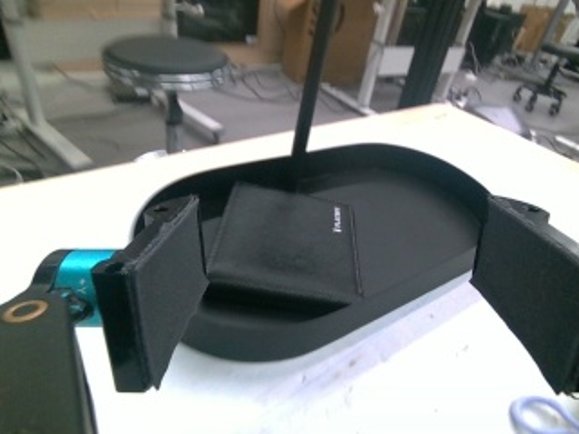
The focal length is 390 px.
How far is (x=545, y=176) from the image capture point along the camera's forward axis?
18.02 inches

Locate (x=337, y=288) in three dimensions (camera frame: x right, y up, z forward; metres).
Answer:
(0.030, -0.044, 0.242)

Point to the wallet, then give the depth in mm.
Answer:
(284,245), 265 mm

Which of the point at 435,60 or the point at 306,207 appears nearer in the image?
the point at 306,207

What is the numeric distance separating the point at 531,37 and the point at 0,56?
4115mm

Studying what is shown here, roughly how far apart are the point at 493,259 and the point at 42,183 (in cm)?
32.9

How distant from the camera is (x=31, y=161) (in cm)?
140.0

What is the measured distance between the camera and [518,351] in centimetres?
23.9

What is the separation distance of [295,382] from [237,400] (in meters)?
0.03

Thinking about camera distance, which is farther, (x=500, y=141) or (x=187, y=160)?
(x=500, y=141)

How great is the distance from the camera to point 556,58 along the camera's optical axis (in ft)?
10.81

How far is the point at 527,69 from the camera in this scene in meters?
3.49

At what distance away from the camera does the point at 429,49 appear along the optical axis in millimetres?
1301

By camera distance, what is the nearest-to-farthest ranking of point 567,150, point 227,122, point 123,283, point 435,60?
1. point 123,283
2. point 435,60
3. point 227,122
4. point 567,150

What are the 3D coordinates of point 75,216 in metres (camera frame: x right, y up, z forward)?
(-0.153, 0.001, 0.285)

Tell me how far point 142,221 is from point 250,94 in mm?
2169

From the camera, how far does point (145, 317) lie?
2.92 inches

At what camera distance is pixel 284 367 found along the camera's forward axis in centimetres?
21.1

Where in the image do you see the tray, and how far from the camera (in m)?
[427,208], 0.358 m
